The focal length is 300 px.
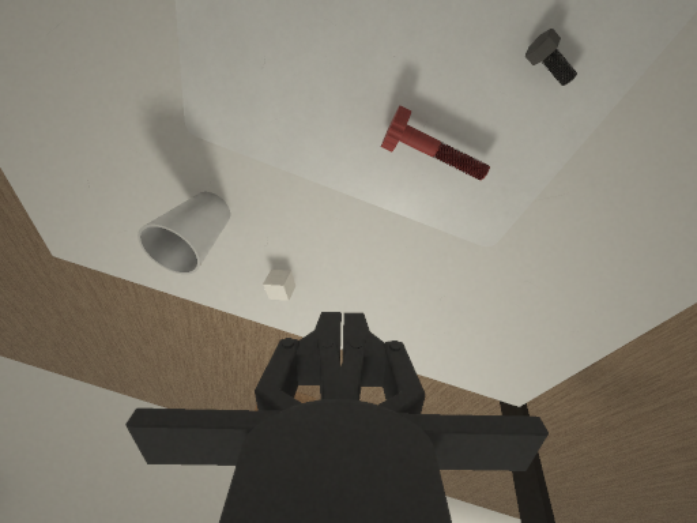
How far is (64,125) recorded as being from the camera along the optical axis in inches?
14.50

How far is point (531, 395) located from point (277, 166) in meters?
0.581

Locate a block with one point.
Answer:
[279, 285]

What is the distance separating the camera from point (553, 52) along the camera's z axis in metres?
0.224

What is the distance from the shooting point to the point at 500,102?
263 mm

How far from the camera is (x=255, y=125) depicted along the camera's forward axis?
32.0cm

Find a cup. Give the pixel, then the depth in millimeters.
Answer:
(192, 226), 335 millimeters

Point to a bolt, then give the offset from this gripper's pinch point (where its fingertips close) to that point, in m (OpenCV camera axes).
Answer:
[430, 146], offset (0.078, -0.135, 0.132)

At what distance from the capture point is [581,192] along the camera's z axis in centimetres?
29.9

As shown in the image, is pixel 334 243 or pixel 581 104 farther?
pixel 334 243

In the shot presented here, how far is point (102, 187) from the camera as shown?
1.383ft

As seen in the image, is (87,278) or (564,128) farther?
(87,278)

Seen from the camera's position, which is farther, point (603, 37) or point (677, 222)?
point (677, 222)

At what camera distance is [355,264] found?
16.63 inches

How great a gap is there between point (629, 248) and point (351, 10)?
1.206 ft

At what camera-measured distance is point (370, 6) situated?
0.238m

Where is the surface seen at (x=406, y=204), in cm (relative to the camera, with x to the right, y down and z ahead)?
(6.6, -6.5, 34.5)

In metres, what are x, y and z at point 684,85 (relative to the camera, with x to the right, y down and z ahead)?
(0.260, -0.137, 0.233)

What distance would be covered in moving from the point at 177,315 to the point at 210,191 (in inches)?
92.03

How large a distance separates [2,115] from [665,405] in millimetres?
3062
